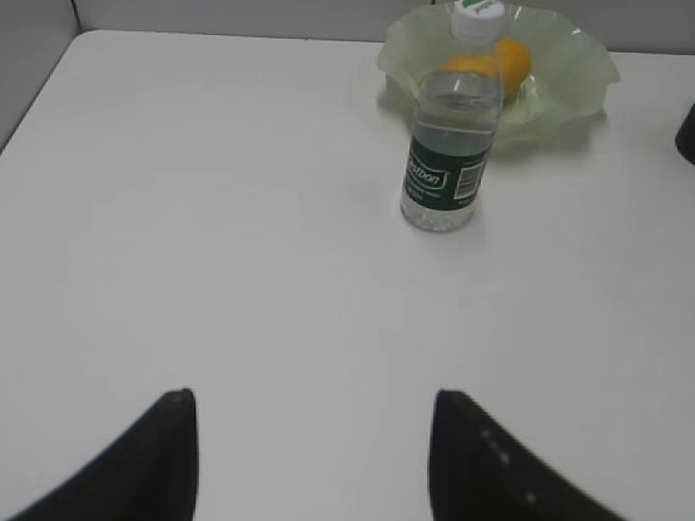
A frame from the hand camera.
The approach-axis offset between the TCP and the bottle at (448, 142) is 33.5 cm.
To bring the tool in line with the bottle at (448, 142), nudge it right.
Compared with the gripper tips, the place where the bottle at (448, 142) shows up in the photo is higher.
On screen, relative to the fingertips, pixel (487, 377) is higher.
